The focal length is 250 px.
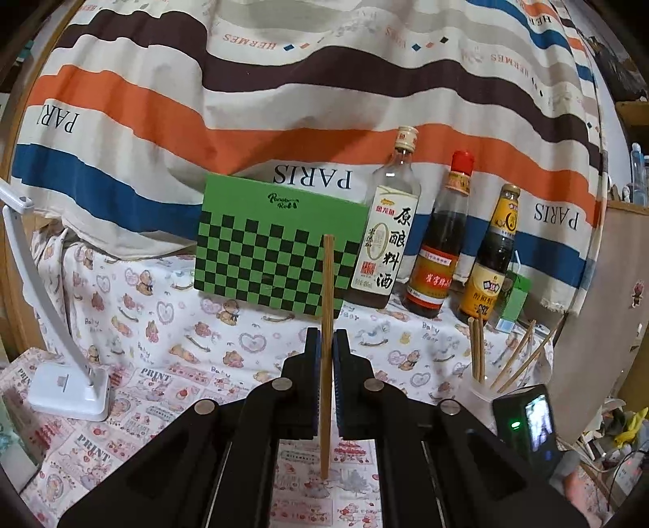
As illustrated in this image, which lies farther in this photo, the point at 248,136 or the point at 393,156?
the point at 393,156

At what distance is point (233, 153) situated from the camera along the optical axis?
0.290 metres

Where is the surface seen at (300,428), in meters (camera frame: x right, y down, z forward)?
(-0.007, 0.047, 0.064)

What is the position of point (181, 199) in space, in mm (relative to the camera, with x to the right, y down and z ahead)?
(-194, -99, 293)

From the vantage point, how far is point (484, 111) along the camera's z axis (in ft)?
0.955

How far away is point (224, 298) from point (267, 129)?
22.1 cm

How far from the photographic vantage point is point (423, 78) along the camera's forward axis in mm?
290

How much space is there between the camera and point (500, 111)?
0.270 meters

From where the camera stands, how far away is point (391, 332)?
321 millimetres

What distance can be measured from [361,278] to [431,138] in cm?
23.2

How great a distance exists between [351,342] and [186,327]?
0.224 metres

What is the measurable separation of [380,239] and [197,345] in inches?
11.34

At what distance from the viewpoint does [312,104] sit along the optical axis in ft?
0.880

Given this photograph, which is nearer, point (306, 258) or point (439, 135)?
point (306, 258)

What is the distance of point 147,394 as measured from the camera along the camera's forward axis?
243 millimetres

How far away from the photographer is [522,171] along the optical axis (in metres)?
0.312

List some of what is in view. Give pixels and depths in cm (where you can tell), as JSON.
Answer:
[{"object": "single pale wooden chopstick", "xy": [327, 325]}, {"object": "translucent white plastic cup", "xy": [483, 390], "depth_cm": 25.9}, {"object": "pink-and-white cartoon-print cloth", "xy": [170, 345], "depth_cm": 29.8}]

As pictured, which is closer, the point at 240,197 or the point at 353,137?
the point at 240,197
